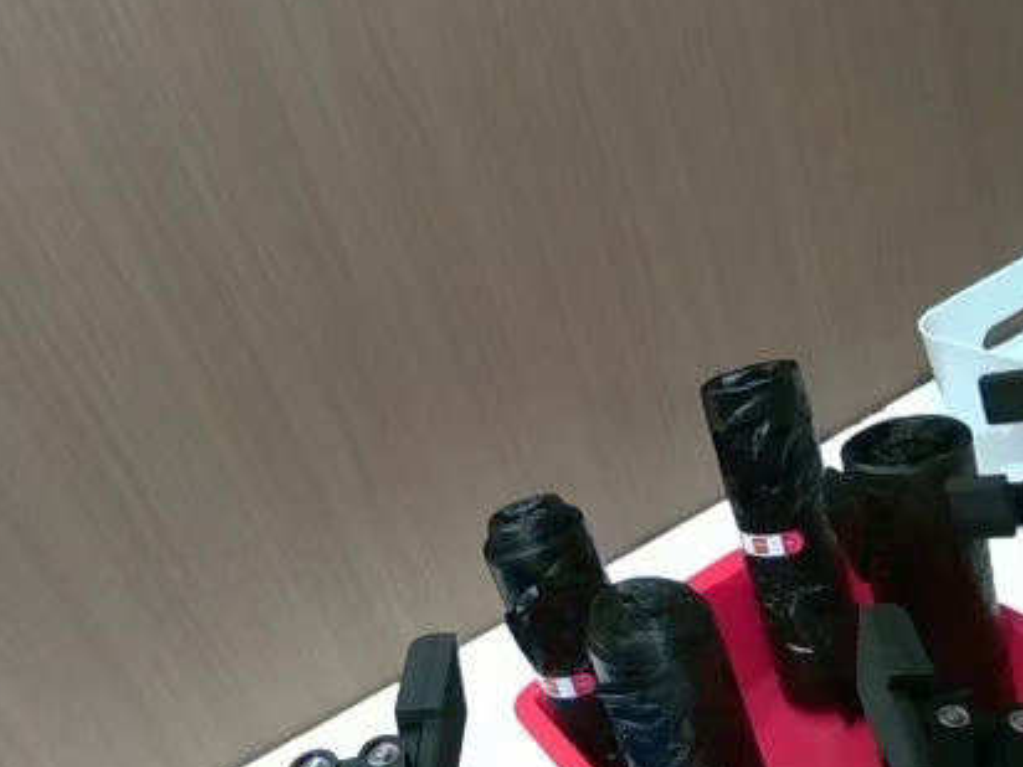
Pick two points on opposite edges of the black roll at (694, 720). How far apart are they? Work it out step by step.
Physical size: about 4.0 cm
Edges: (623, 746), (742, 704)
Apparent size = sqrt((742 - 623)^2 + (746 - 704)^2) = 126 px
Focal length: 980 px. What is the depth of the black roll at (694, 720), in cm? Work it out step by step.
Distance from the camera = focal length * physical size / apparent size = 980 * 4.0 / 126 = 31.1 cm
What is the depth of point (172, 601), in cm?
51.9
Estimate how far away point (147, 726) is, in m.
0.525
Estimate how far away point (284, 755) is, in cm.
55.4
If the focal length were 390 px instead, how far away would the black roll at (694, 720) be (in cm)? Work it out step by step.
Distance from the camera = focal length * physical size / apparent size = 390 * 4.0 / 126 = 12.4 cm
